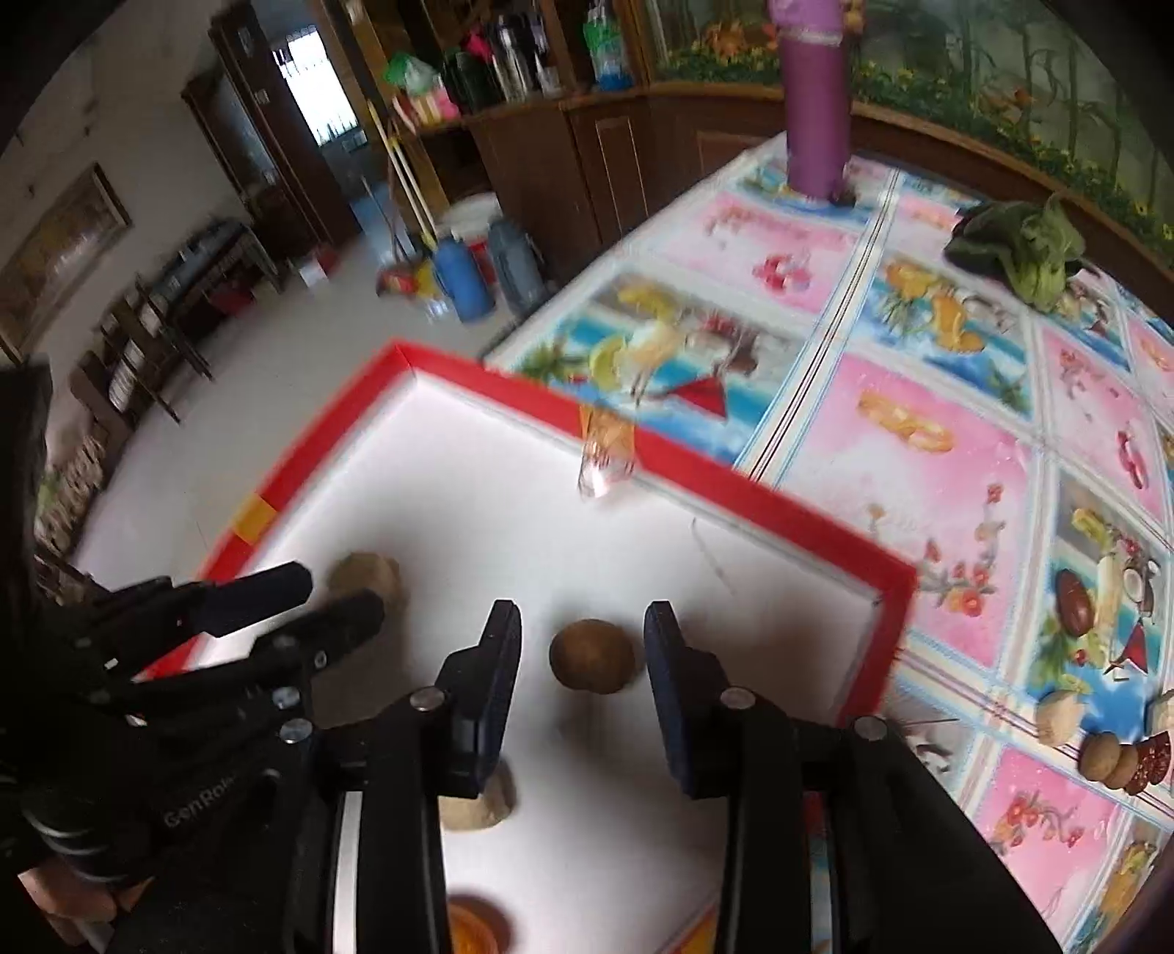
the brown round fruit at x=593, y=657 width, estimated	26 millimetres.
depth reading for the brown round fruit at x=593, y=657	122 millimetres.
